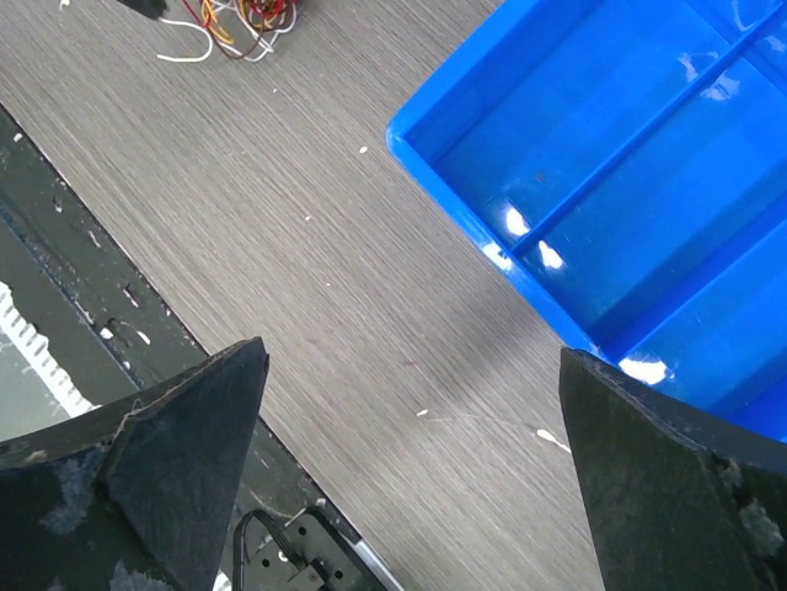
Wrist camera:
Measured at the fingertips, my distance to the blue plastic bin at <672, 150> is 26cm.
